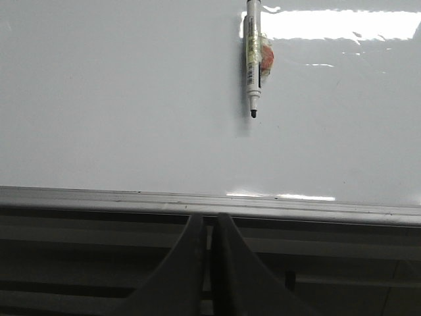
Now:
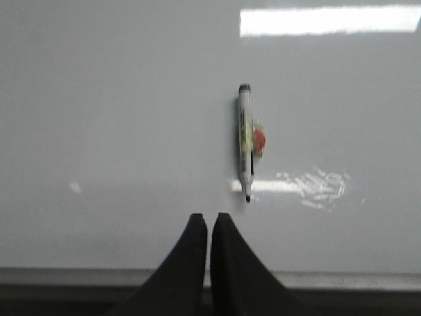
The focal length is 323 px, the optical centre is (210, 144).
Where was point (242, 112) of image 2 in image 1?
[250, 21]
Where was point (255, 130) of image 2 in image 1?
[263, 43]
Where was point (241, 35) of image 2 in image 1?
out of view
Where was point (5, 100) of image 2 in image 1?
out of view
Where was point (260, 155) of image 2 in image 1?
[267, 73]
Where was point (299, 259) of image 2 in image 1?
[307, 185]
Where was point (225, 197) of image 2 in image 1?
[228, 117]
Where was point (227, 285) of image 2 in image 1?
on the gripper
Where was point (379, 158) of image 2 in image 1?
[395, 85]
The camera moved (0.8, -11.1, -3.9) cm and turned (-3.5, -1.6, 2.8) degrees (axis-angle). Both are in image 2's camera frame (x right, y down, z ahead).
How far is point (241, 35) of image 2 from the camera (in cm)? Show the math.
In image 1: out of view, so can't triangulate
Estimated depth ~ 40.7 cm
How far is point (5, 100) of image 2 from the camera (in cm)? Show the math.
In image 1: out of view, so can't triangulate
Estimated depth ~ 39.5 cm
